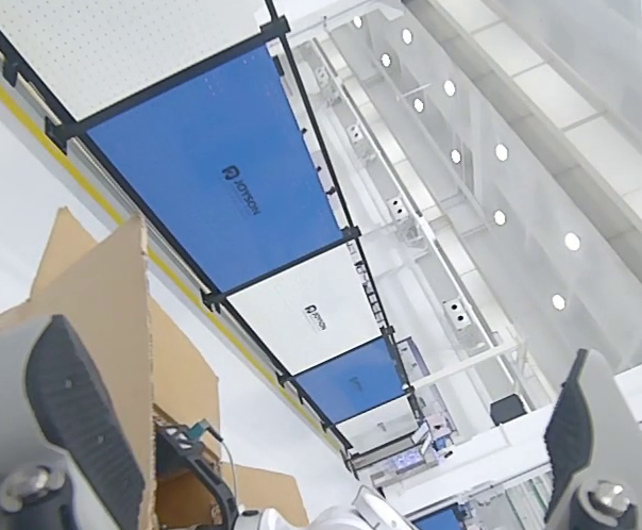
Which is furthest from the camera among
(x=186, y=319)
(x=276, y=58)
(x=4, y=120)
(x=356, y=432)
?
(x=356, y=432)

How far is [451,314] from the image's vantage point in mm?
9701

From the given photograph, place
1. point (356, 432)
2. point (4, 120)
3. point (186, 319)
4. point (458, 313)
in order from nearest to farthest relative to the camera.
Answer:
1. point (4, 120)
2. point (186, 319)
3. point (356, 432)
4. point (458, 313)

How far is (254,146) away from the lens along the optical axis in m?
2.836

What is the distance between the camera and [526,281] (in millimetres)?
10393

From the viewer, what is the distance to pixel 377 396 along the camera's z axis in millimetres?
5730

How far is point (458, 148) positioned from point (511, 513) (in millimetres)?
7586

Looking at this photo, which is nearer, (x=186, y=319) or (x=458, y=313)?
(x=186, y=319)

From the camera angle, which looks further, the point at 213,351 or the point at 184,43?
the point at 213,351

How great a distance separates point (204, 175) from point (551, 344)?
28.466ft

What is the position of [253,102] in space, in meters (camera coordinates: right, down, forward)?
(-0.335, -0.805, 2.649)

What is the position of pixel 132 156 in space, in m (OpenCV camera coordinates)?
(-0.957, -0.547, 2.663)

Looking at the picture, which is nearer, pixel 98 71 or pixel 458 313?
pixel 98 71

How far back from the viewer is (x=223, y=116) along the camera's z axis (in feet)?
8.734

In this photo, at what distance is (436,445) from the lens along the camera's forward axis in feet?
25.575

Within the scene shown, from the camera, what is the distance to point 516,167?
34.495ft

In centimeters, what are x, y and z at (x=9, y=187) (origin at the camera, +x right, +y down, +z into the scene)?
(-114.4, -28.4, 189.3)

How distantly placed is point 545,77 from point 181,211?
29.345 ft

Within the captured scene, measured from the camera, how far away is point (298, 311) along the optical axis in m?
4.058

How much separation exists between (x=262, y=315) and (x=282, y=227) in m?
0.911

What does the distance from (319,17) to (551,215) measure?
606.2 cm

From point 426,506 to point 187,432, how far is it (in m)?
8.193

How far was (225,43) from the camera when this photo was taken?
7.927 feet
